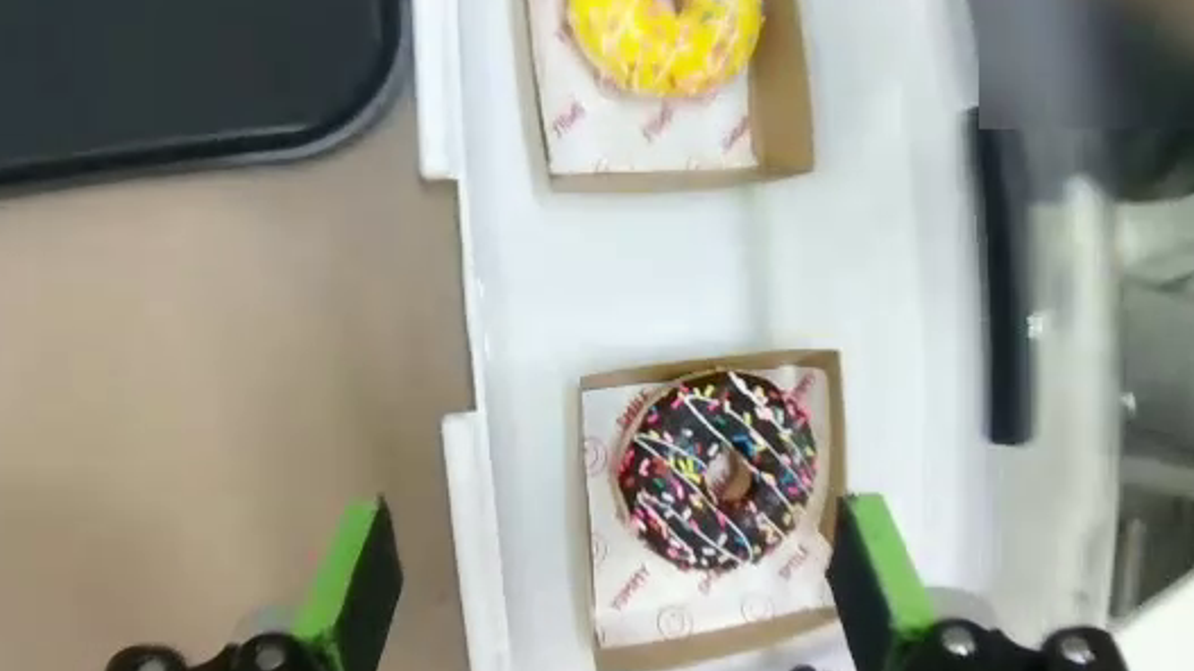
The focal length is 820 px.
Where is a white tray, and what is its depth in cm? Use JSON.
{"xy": [855, 255], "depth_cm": 40.6}
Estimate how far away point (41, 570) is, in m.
0.299
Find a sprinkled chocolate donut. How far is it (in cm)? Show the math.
Pixel: (719, 456)
Edge pixels: (646, 541), (789, 399)
Apparent size = √((789 - 646)² + (541 - 399)²) = 202 px
Actual size ≈ 8.8 cm
Distance from the camera = focal length · actual size / apparent size = 820 · 8.8 / 202 = 35.7 cm
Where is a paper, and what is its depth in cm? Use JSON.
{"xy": [603, 130], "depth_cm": 36.7}
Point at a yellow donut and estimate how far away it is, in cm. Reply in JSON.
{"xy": [653, 48], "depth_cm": 33.7}
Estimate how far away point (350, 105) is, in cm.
34.0
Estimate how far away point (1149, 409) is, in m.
1.522
